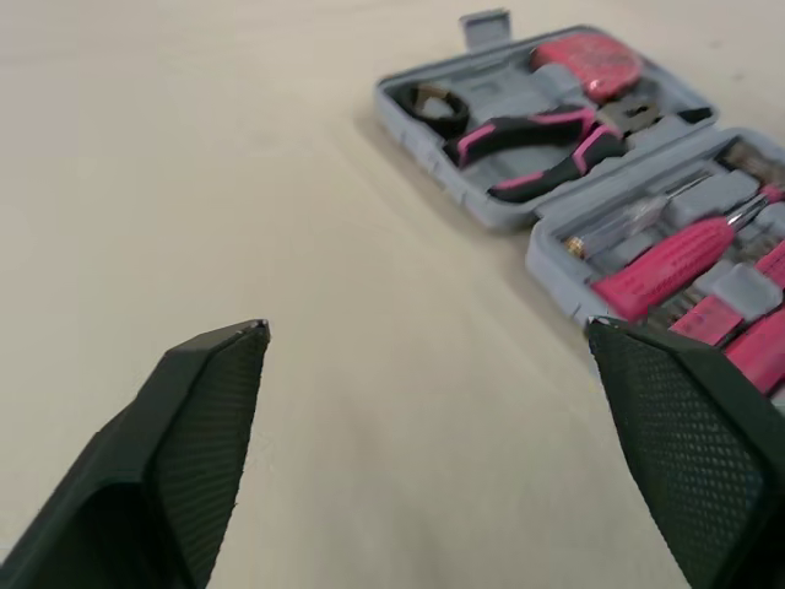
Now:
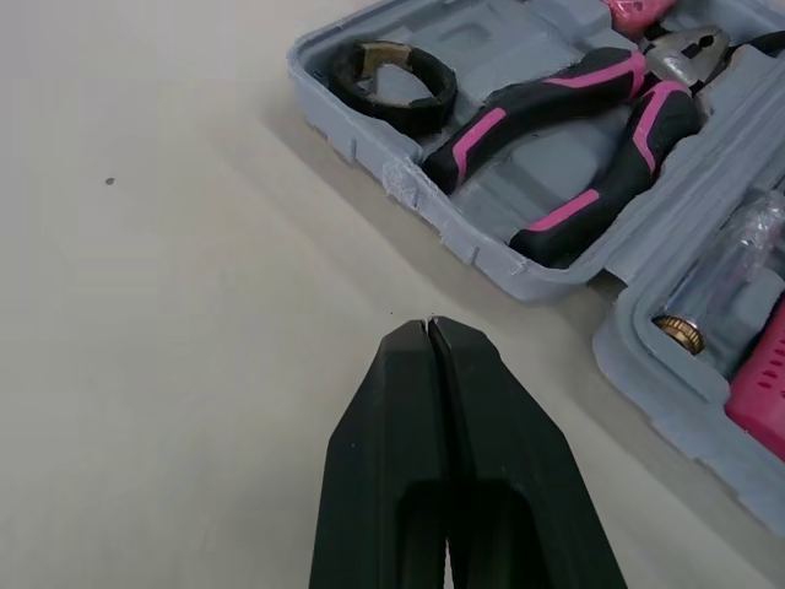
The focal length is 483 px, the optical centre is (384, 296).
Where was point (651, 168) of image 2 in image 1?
[583, 169]
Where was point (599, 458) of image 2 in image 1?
[516, 309]
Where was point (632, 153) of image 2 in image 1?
[570, 160]
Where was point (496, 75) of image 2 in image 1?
[497, 111]
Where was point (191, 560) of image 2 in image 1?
[289, 307]
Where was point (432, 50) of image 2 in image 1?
[460, 93]
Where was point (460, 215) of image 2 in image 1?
[458, 176]
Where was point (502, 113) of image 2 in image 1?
[492, 127]
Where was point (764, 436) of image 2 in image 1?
[604, 295]
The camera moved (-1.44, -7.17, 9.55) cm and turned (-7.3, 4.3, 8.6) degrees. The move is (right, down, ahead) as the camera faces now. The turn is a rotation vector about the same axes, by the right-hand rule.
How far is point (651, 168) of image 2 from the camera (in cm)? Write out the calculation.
Same point in image 1: (583, 169)
Lens distortion: small
Corrected for the turn = (583, 169) rotated by (7.3, -4.3, -8.6) degrees = (524, 78)
Parallax in x = 524 - 651 = -127 px
Pixels from centre = 524 - 384 = 140 px
Depth = (focal length * move right - pixels from centre * move ahead) / parallax = (483 * (-1.44) - 140 * 9.55) / (-127) = (-695.52 - 1337) / (-127) = -2032.52 / (-127) = 16.0 cm
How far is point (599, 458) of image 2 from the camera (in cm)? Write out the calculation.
Same point in image 1: (516, 309)
Lens distortion: small
Corrected for the turn = (516, 309) rotated by (7.3, -4.3, -8.6) degrees = (474, 231)
Parallax in y = 231 - 458 = -227 px
Pixels from centre = 231 - 296 = -65 px
Depth = (focal length * move down - pixels from centre * move ahead) / parallax = (483 * (-7.17) - (-65) * 9.55) / (-227) = (-3463.11 - (-620.75)) / (-227) = -2842.36 / (-227) = 12.5 cm
